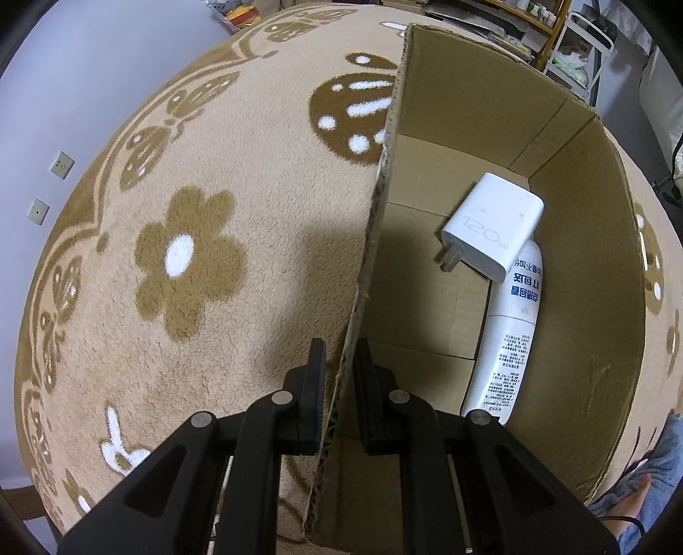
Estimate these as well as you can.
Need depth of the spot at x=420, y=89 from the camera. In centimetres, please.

13.8cm

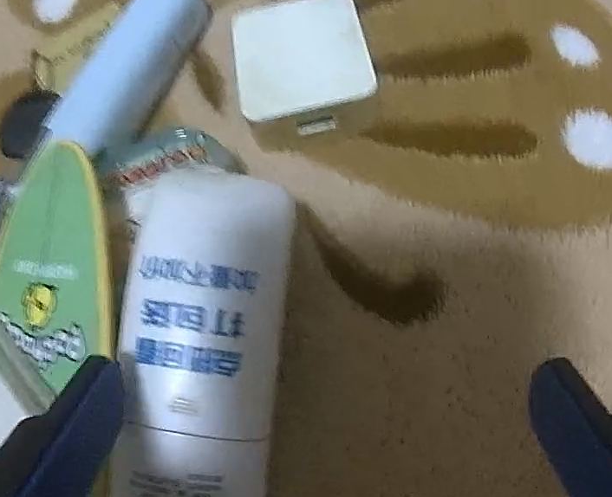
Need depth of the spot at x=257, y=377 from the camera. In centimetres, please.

12.5cm

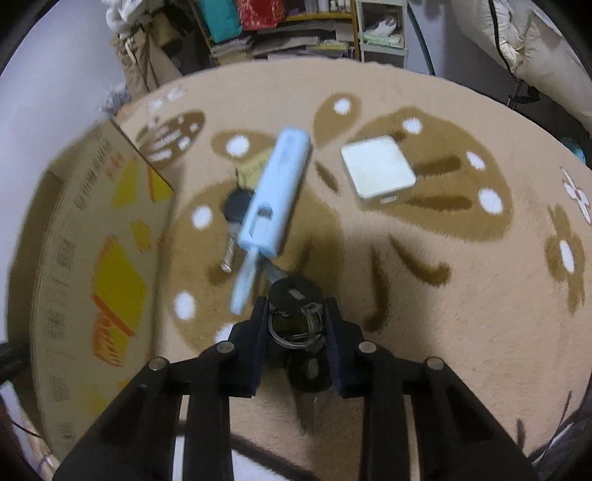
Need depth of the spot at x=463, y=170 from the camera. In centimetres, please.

15.5cm

